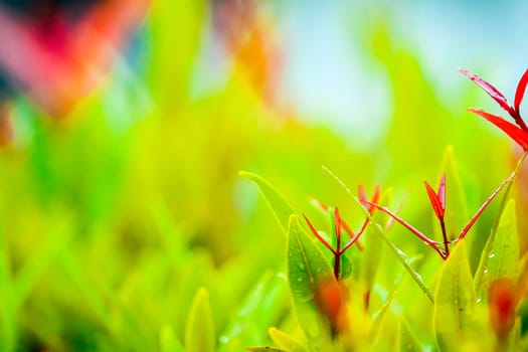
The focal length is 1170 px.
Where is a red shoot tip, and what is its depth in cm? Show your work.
Location: (489, 90)
Endpoints: (459, 68), (512, 111)
Apparent size = √((512 - 459)² + (111 - 68)²) = 68 px
Physical size ≈ 2.4 cm
Depth = focal length × physical size / apparent size = 1170 × 2.4 / 68 = 41.3 cm
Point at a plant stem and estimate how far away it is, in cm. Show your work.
Location: (445, 237)
Endpoints: (442, 217), (447, 257)
Apparent size = √((447 - 442)² + (257 - 217)²) = 40 px
Physical size ≈ 1.4 cm
Depth = focal length × physical size / apparent size = 1170 × 1.4 / 40 = 41.0 cm
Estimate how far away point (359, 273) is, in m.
0.450
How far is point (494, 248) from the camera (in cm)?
42.1
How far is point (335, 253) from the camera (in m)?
0.422
